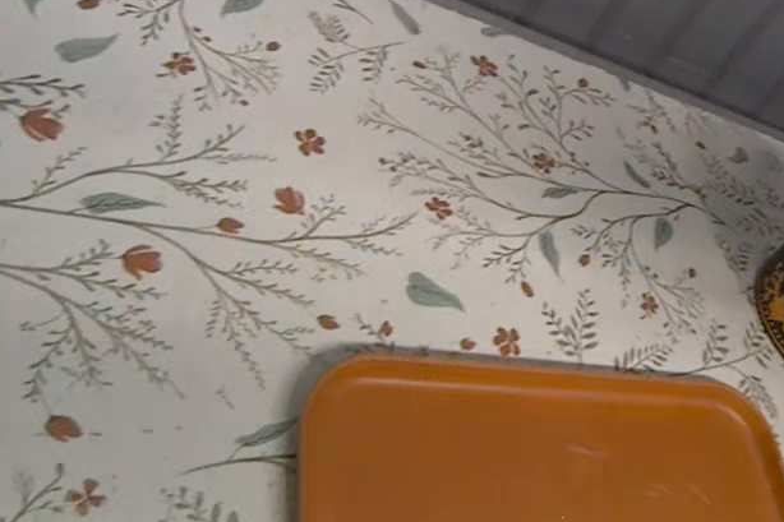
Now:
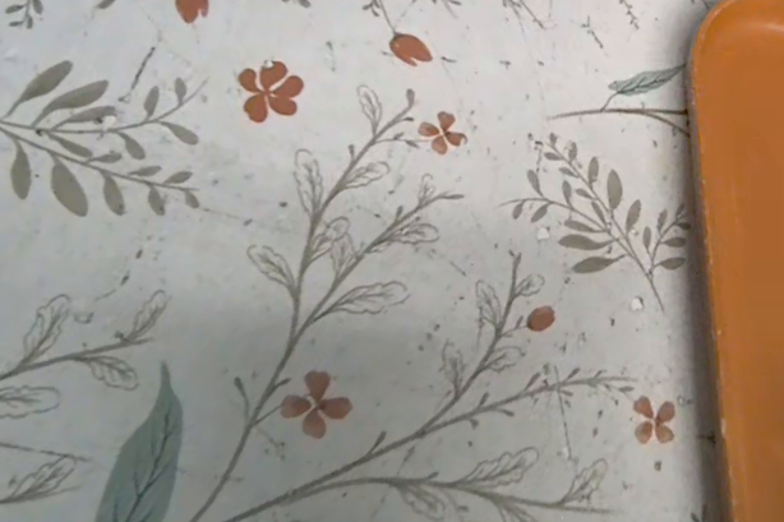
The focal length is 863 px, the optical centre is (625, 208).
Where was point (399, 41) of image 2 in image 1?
[53, 422]
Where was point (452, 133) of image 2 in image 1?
[94, 496]
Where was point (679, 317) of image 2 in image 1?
out of view
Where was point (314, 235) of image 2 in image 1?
out of view
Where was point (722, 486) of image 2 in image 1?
out of view
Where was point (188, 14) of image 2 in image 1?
out of view
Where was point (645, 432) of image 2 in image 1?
out of view
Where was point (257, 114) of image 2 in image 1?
out of view
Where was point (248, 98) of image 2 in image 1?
out of view
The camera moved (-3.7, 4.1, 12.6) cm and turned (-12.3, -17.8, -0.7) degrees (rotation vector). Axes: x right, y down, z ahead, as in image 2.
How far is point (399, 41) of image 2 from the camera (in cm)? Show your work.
In image 1: (53, 422)
Lens distortion: small, but non-square pixels can throw off triangulation
Depth by eye ≈ 24.5 cm
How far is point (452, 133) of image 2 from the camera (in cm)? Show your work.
In image 1: (94, 496)
Lens distortion: small, but non-square pixels can throw off triangulation
Depth by eye ≈ 23.8 cm
